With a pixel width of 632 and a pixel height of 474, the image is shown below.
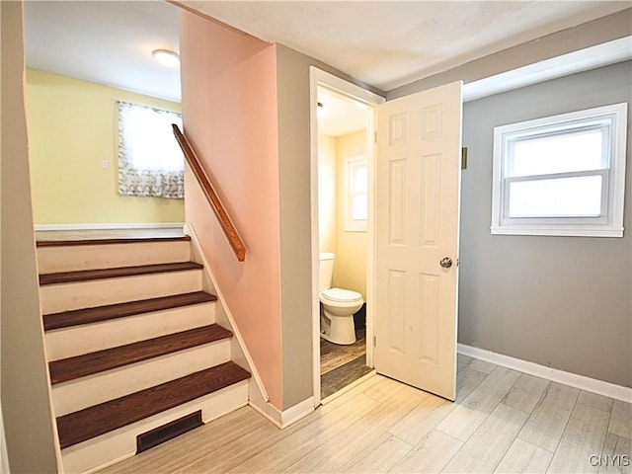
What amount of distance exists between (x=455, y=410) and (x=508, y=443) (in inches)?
13.1

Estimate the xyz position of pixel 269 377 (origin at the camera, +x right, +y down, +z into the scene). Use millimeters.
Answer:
(-284, 852, 1913)

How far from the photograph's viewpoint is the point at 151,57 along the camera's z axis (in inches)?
135

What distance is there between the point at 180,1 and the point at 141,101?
12.5 ft

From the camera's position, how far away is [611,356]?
206 centimetres

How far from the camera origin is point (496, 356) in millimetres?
2568

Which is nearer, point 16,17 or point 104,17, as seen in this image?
point 16,17

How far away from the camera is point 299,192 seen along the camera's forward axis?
1.88m

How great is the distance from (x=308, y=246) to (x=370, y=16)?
4.04 ft

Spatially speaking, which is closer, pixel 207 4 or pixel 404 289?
pixel 207 4

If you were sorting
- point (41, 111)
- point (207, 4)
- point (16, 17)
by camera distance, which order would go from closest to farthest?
1. point (16, 17)
2. point (207, 4)
3. point (41, 111)

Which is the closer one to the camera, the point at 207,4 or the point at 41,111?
the point at 207,4

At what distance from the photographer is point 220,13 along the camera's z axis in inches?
57.2

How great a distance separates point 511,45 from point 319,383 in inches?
91.9

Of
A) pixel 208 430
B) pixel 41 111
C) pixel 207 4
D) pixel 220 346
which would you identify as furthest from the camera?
pixel 41 111

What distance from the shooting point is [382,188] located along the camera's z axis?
235 cm

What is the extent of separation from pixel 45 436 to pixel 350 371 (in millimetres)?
1855

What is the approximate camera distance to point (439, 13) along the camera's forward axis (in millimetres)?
1498

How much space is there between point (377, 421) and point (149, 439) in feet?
4.08

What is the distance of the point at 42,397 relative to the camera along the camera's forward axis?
44.2 inches

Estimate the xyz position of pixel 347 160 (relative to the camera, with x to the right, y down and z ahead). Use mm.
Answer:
(378, -930, 3842)

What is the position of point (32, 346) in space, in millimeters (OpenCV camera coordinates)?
(-981, 377, 1093)

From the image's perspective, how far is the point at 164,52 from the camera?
324 cm
